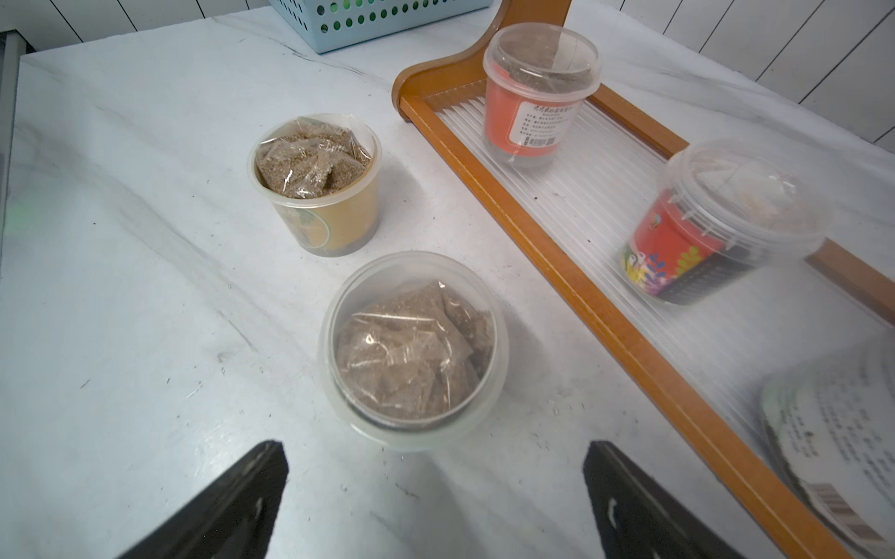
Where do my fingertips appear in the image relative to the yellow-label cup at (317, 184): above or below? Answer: Below.
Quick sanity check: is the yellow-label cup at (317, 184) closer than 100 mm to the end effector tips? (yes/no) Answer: No.
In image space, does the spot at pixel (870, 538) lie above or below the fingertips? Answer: Below.
